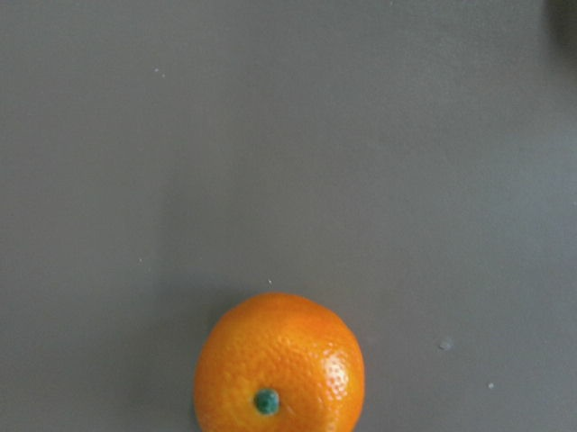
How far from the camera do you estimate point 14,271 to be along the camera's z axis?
231 millimetres

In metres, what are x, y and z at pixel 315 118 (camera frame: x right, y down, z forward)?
(0.013, -0.050, 0.216)

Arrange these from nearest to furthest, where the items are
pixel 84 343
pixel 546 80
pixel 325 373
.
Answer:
pixel 325 373 → pixel 546 80 → pixel 84 343

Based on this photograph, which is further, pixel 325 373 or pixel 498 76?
pixel 498 76

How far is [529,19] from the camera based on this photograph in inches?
8.09

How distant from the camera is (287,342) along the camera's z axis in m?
0.161

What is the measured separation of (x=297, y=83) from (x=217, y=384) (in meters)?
0.149

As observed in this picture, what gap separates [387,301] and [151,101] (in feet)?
0.536

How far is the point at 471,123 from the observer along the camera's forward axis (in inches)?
8.14

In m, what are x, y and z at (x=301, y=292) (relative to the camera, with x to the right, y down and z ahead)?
(0.006, 0.040, 0.213)

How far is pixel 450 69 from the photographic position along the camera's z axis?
20.9cm

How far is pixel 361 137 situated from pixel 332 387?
0.120 m

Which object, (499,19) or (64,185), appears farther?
(64,185)

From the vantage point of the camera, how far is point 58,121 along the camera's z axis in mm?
232

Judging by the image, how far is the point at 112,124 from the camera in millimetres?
228

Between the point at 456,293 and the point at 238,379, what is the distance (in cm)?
11.4

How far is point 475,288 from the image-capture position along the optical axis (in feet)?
0.669

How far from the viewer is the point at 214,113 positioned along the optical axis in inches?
8.74

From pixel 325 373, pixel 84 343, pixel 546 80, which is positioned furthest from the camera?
pixel 84 343

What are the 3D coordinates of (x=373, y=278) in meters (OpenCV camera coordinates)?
(0.042, 0.032, 0.210)

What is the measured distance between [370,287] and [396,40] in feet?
0.414

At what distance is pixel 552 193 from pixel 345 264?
0.105 m

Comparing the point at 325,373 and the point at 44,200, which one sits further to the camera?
the point at 44,200
